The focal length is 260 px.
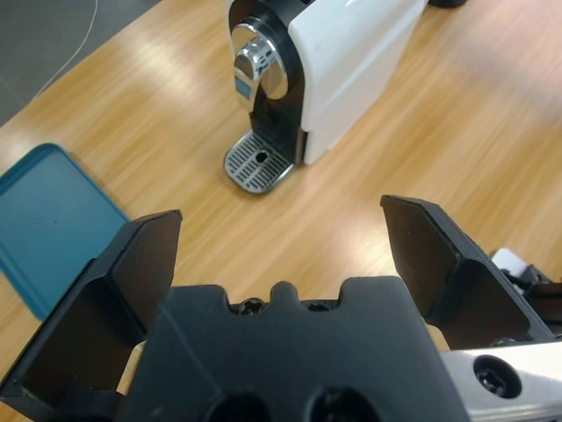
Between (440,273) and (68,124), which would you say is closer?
(440,273)

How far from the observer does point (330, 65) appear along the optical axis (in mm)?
220

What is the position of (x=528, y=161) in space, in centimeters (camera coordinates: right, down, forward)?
(36.9, -10.2, 39.0)

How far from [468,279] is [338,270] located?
0.279m

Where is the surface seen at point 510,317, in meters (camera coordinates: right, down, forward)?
(0.057, 0.023, 0.065)

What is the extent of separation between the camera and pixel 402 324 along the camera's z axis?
50mm

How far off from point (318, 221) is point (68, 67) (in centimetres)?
175.3

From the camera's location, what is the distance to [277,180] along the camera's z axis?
14.06 inches

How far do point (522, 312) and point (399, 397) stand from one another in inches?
1.80

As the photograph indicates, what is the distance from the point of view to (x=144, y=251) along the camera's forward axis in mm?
93

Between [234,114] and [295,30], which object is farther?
[234,114]

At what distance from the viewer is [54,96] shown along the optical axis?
413 mm

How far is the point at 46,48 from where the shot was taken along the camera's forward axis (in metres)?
1.367

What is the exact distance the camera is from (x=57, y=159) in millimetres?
386

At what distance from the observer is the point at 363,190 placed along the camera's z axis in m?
0.379

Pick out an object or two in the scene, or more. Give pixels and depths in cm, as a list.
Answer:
- white coffee machine (342,61): 23.1 cm

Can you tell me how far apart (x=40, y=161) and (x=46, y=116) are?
80 millimetres

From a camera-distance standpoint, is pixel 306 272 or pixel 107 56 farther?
pixel 107 56
